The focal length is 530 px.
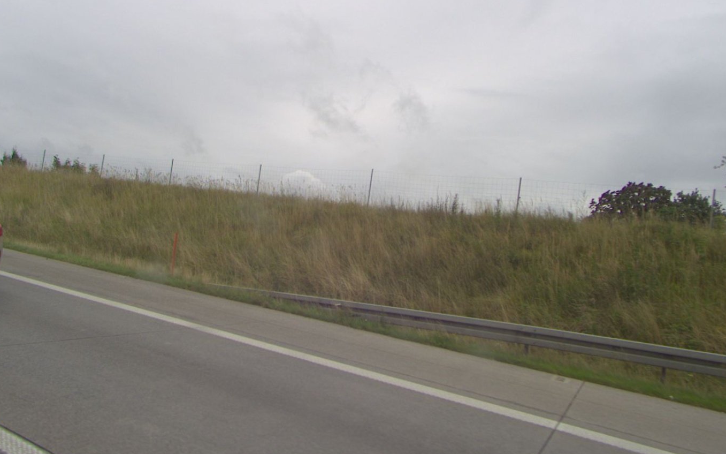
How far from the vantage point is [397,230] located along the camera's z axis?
17.5 meters

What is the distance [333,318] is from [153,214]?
1402 cm

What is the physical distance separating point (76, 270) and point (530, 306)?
1095 cm

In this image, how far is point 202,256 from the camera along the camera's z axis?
17615mm

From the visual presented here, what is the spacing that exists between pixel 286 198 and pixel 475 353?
13.2 metres

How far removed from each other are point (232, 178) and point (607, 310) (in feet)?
52.7

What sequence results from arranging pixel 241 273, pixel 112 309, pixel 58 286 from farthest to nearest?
pixel 241 273 > pixel 58 286 > pixel 112 309

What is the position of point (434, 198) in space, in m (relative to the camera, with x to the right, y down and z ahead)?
(2.42, -0.93, 18.22)

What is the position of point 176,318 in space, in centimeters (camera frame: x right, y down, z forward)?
(-292, 137, 806)

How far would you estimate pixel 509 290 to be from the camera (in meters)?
13.6

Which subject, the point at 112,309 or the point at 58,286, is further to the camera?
the point at 58,286

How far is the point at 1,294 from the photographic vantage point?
7915mm

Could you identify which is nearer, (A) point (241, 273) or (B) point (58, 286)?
(B) point (58, 286)

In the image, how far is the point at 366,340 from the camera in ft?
28.1

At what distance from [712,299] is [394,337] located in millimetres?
8127

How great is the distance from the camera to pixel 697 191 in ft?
186

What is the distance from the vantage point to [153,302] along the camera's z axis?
9.32 meters

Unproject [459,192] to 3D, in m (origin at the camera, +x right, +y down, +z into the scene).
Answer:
(3.23, -1.11, 18.05)

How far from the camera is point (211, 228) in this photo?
19.0 meters

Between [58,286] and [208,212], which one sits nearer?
[58,286]

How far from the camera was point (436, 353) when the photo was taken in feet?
27.3

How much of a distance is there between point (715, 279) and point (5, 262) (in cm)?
1432

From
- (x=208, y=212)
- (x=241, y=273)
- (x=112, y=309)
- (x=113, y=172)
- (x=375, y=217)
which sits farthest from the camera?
(x=113, y=172)
